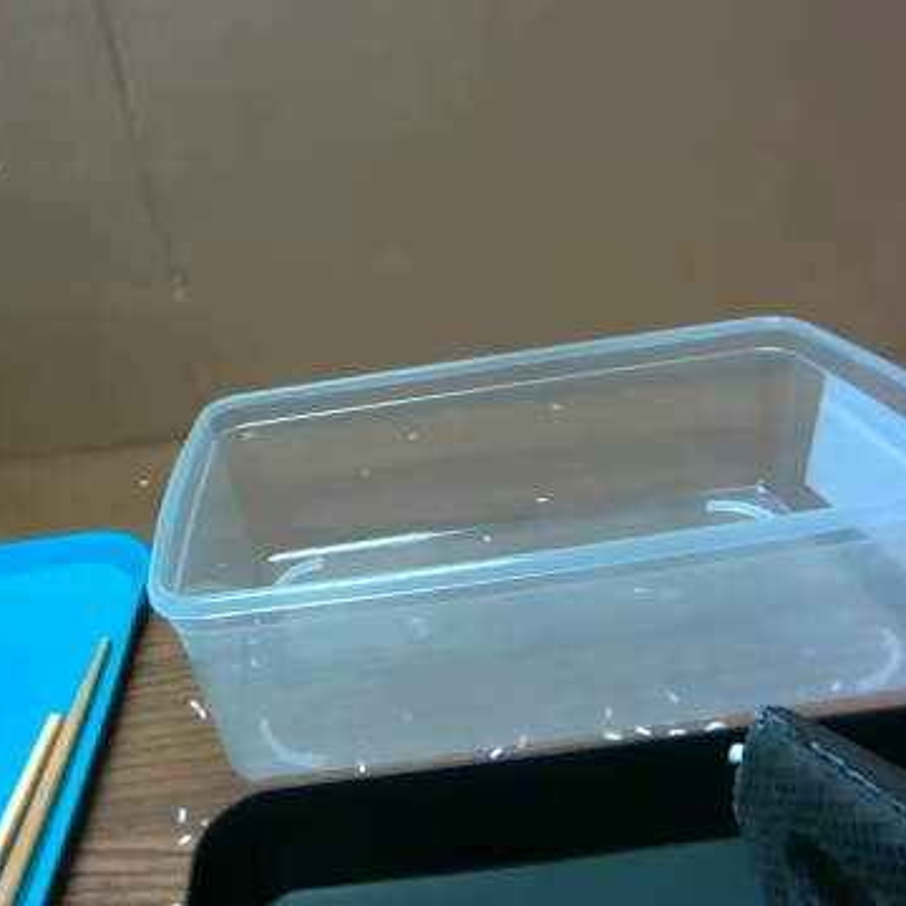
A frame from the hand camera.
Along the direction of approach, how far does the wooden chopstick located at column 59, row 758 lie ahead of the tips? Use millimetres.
about 186mm

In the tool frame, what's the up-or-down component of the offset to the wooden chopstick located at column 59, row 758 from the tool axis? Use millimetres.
191mm down

